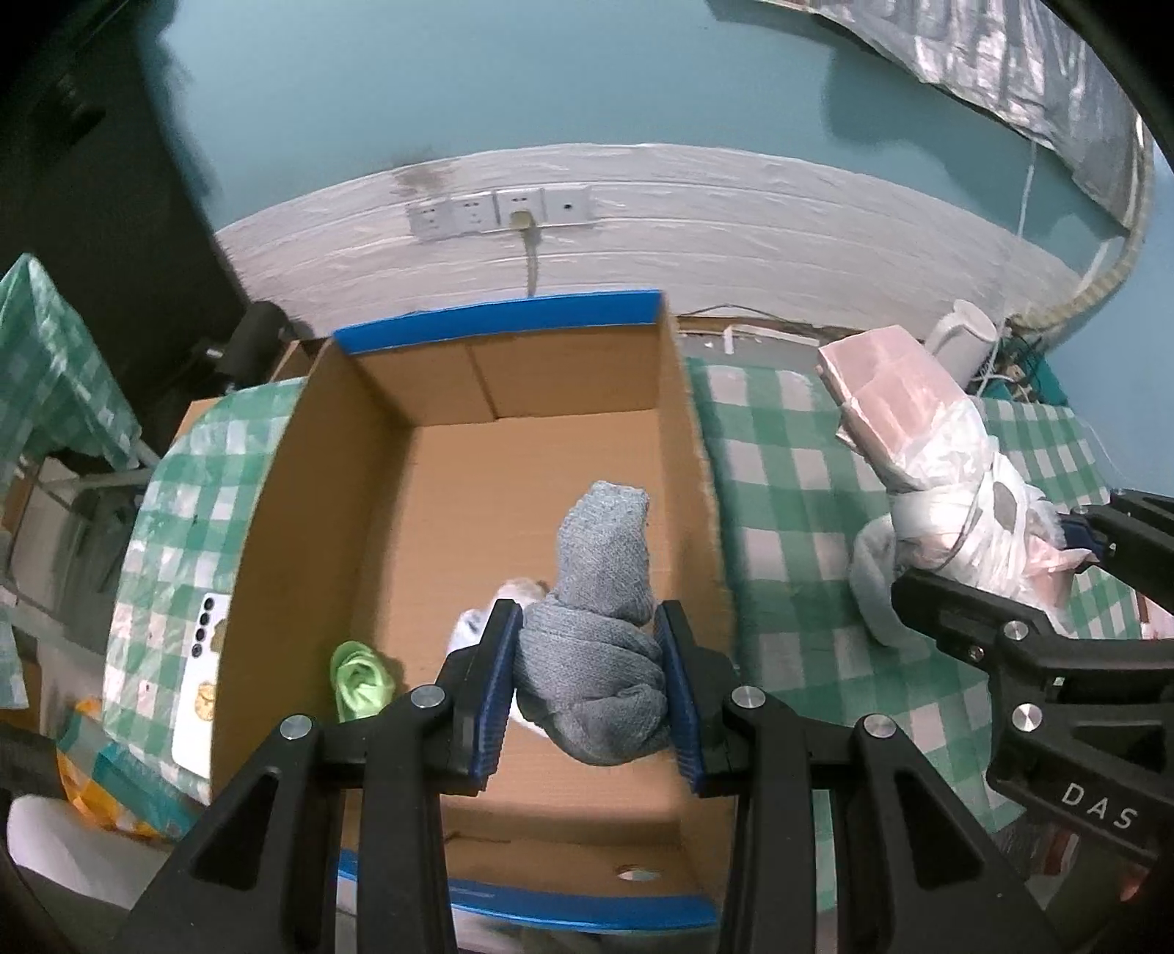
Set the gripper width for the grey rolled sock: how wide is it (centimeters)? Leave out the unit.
3.4

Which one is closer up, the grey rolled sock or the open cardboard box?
grey rolled sock

